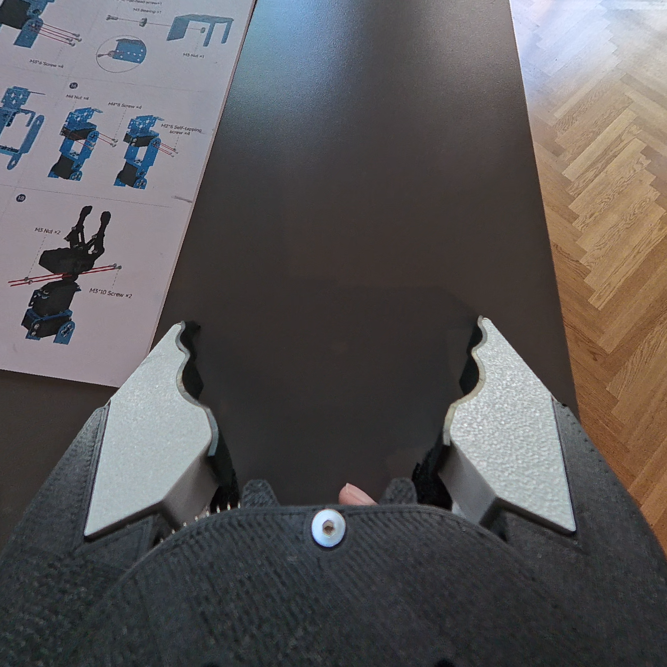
[INFO] camera-to-spot at pixel (578, 258) distance: 129.6 cm
[INFO] estimated depth of the spot at pixel (611, 43): 159.7 cm
[INFO] the spot at pixel (565, 358) z-depth: 13.7 cm
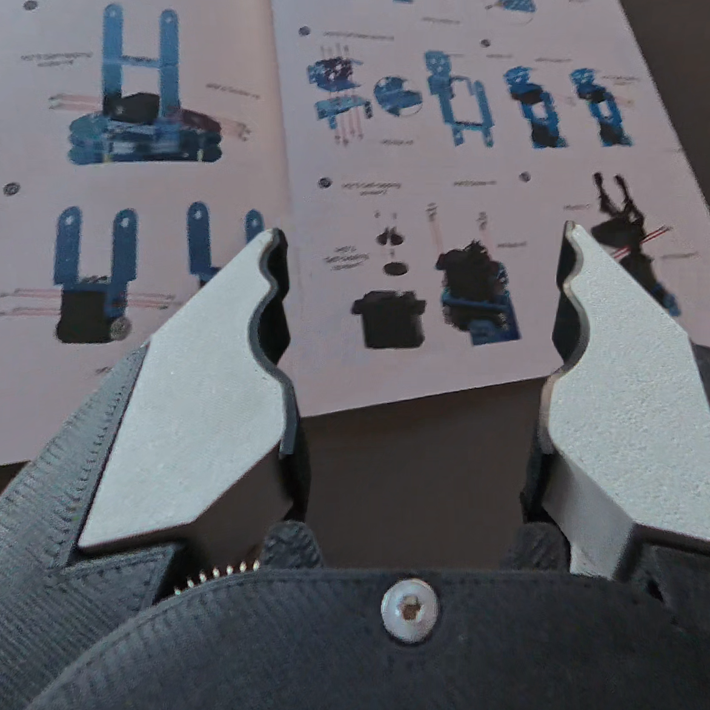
[INFO] camera-to-spot at pixel (161, 41) distance: 19.7 cm
[INFO] estimated depth of the spot at pixel (698, 43): 24.7 cm
[INFO] the spot at pixel (374, 219) z-depth: 20.2 cm
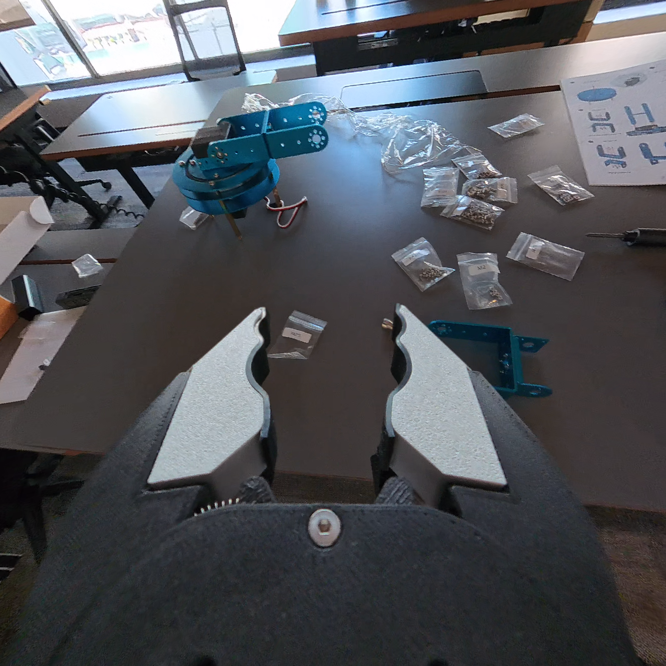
[INFO] camera-to-spot at pixel (0, 271) distance: 81.2 cm
[INFO] estimated depth of the spot at pixel (88, 236): 103.2 cm
[INFO] the spot at pixel (459, 153) z-depth: 39.4 cm
